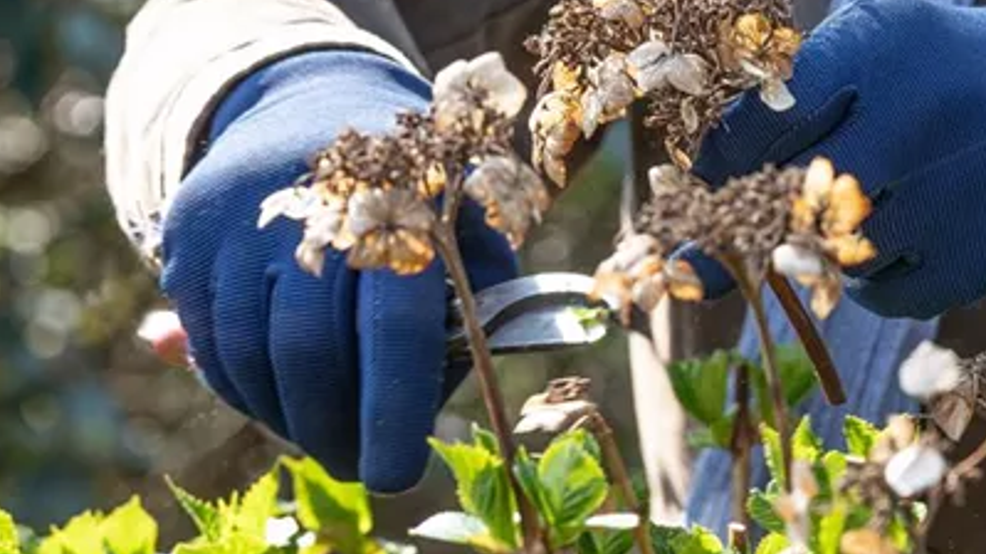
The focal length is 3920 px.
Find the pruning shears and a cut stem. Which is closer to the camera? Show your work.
Pruning shears: pixel (497, 312), depth ≈ 144.3 cm
Cut stem: pixel (495, 416), depth ≈ 121.9 cm
Compare the depths: 121.9 < 144.3
Closer: cut stem
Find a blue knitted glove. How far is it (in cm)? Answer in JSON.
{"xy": [945, 142], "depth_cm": 151.4}
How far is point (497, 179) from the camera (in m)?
1.235
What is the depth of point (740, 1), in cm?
133.7
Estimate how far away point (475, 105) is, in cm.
124.1
